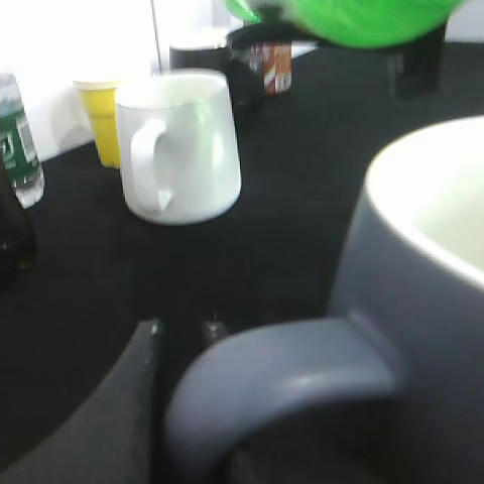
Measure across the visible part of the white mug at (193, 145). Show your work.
Actual size: about 8.1 cm
Edge pixels: (120, 152), (237, 142)
Apparent size = sqrt((237 - 120)^2 + (152 - 142)^2) = 117 px
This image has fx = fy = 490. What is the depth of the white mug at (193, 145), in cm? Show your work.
Depth = focal length * actual size / apparent size = 490 * 8.1 / 117 = 33.9 cm
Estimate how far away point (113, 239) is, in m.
0.329
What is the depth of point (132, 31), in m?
0.523
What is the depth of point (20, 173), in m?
0.381
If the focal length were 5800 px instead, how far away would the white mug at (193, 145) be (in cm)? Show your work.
Depth = focal length * actual size / apparent size = 5800 * 8.1 / 117 = 401.5 cm
